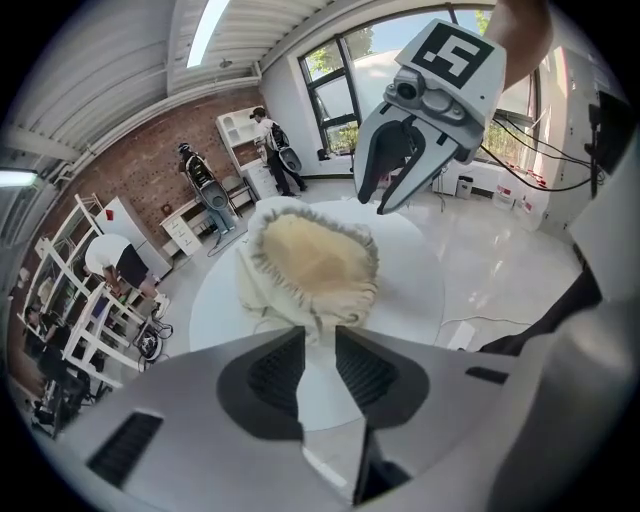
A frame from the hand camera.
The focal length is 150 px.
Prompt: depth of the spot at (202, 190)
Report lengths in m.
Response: 1.69

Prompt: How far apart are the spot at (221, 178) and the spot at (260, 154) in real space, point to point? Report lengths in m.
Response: 0.97

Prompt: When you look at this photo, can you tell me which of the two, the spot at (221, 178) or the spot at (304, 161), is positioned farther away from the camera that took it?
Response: spot at (304, 161)

